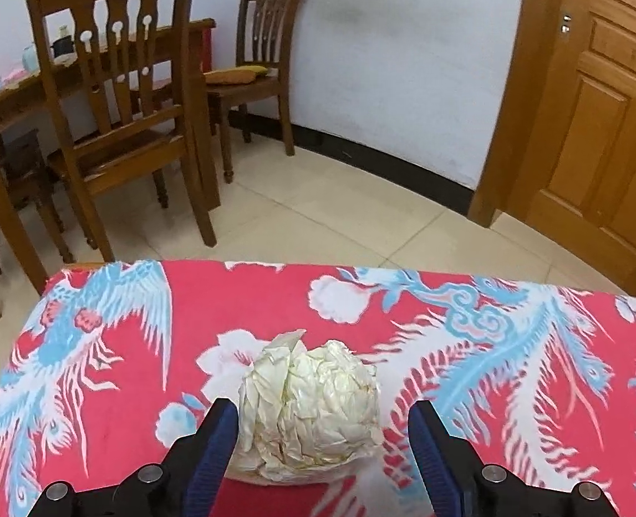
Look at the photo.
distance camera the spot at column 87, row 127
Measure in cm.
Maybe 68.3 cm.
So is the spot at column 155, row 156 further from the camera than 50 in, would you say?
No.
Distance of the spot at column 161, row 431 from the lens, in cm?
Roughly 13.7 cm from the viewpoint.
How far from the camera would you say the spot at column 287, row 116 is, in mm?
Estimated at 1583 mm.
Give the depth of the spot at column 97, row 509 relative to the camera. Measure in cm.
5.3 cm from the camera.
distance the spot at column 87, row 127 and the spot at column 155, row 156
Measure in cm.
It comes to 21.6 cm.
